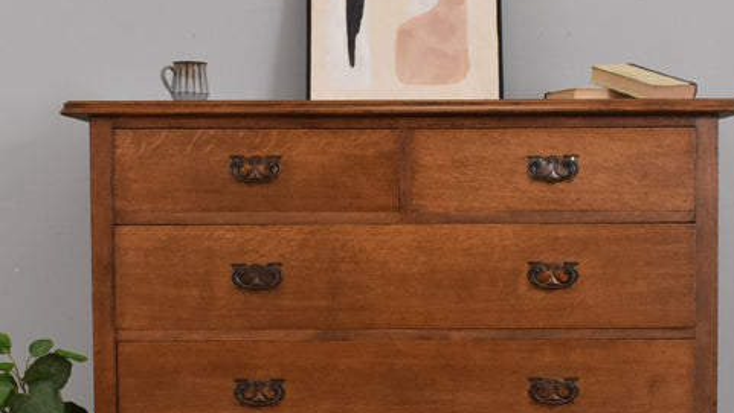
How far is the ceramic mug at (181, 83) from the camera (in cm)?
231.2
